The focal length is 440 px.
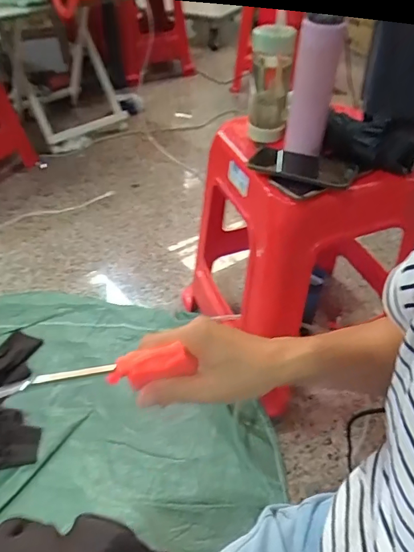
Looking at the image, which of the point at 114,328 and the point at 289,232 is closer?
the point at 289,232

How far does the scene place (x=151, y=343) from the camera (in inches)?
14.20

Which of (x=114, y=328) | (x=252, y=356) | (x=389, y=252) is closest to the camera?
(x=252, y=356)

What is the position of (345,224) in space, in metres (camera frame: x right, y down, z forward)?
(0.214, -0.080, 0.683)

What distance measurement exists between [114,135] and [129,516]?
4.192ft

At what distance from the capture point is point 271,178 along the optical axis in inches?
25.44

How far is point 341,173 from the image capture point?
66.8 cm

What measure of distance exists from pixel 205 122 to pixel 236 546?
1.524m

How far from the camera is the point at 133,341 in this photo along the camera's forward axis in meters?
1.057

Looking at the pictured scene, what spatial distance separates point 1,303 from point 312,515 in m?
0.933

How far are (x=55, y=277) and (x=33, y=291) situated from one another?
7.1 centimetres

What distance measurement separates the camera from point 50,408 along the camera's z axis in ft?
3.006

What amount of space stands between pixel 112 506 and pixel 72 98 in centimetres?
152.3

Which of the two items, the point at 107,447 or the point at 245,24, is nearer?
the point at 107,447

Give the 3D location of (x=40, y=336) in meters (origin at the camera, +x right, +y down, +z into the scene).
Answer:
(-0.393, 0.144, 1.046)

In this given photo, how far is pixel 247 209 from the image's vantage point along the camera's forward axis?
0.722 metres

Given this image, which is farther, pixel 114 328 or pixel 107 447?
pixel 114 328

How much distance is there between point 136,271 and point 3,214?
490mm

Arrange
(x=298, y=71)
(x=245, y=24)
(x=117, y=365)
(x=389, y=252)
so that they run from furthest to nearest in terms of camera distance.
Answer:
1. (x=245, y=24)
2. (x=389, y=252)
3. (x=298, y=71)
4. (x=117, y=365)

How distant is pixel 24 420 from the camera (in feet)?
2.882

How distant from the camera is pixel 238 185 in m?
0.725

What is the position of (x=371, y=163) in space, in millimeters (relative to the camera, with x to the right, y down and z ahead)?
(242, -166, 651)

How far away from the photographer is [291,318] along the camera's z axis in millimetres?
746
